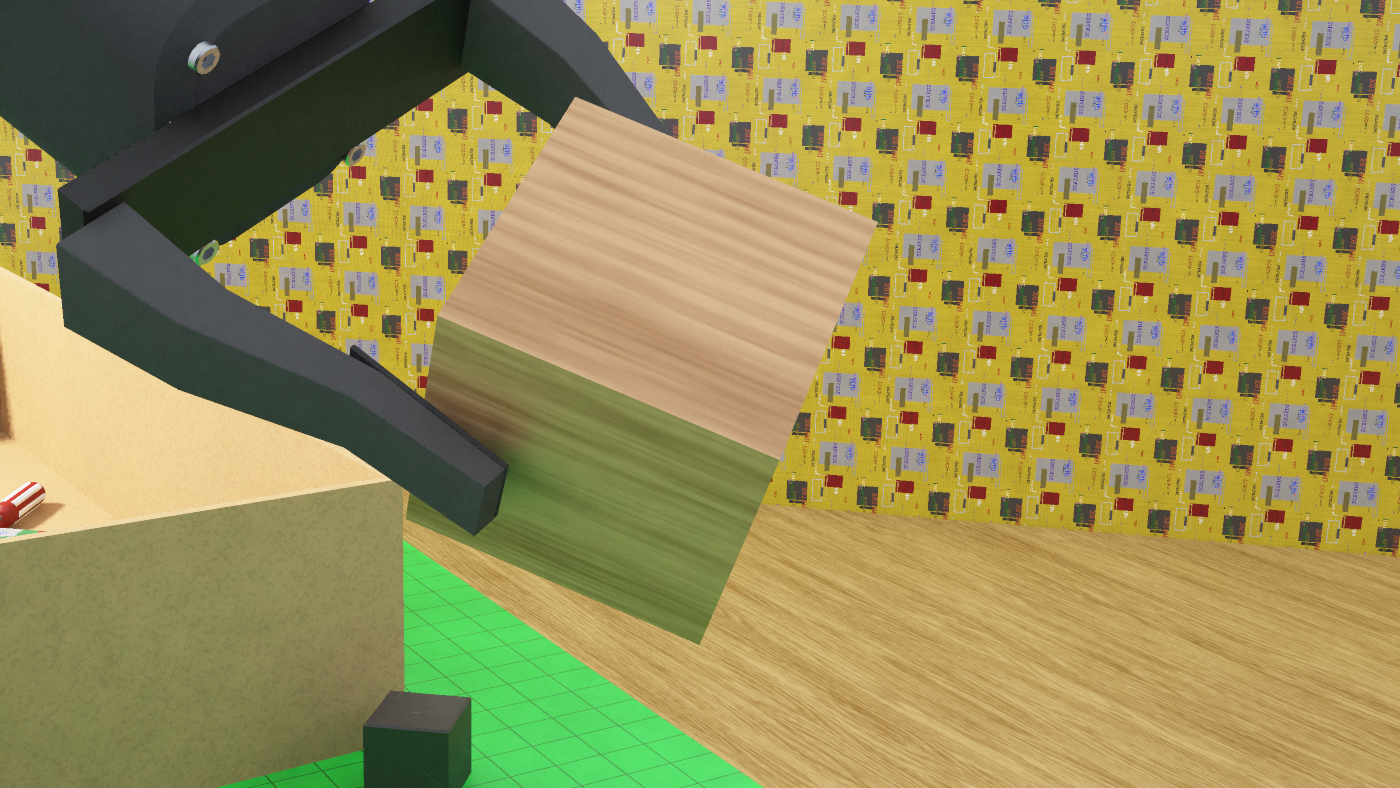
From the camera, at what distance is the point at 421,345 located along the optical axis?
4315mm

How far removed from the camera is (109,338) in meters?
0.251

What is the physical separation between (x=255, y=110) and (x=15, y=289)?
38.86 inches

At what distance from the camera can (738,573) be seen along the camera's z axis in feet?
12.350

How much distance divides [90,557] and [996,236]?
3478 millimetres

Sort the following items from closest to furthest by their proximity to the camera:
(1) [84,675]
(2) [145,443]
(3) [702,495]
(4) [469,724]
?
(3) [702,495] → (1) [84,675] → (4) [469,724] → (2) [145,443]

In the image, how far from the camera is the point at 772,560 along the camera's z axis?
3.853 m

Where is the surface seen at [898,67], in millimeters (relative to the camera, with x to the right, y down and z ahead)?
(446, -733, 3960)

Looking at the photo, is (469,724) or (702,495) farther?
(469,724)

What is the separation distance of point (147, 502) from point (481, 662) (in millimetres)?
259

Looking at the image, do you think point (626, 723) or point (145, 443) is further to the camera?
point (145, 443)

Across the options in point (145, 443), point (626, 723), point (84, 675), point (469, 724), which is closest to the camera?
point (84, 675)

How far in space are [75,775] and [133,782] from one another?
0.080 ft

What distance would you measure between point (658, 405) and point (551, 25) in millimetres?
92

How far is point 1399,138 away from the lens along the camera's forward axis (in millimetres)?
3806

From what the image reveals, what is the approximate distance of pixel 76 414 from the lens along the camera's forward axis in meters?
1.093

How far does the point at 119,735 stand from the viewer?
0.699 m

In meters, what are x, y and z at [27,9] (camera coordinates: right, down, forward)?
(-0.101, -0.058, 0.264)

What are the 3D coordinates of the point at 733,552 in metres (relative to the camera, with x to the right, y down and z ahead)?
(0.005, 0.022, 0.244)

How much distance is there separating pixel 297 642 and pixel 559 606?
282.3cm

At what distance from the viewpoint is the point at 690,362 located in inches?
9.17

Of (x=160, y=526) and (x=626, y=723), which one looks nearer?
(x=160, y=526)

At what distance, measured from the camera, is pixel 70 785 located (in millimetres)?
691
